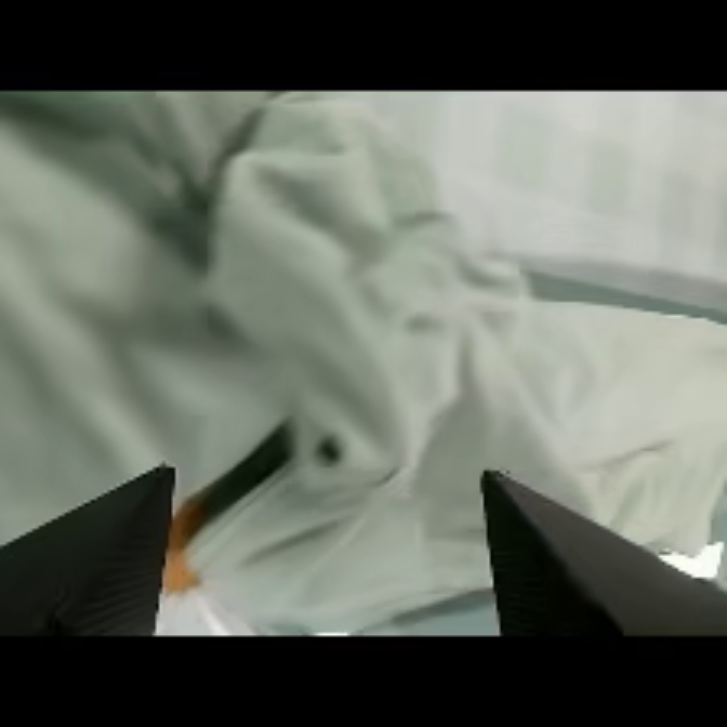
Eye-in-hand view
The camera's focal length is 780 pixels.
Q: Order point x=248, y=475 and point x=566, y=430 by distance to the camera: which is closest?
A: Point x=248, y=475.
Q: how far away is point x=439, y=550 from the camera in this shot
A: 393 mm.
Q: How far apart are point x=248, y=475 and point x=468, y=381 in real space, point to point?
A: 133 mm.
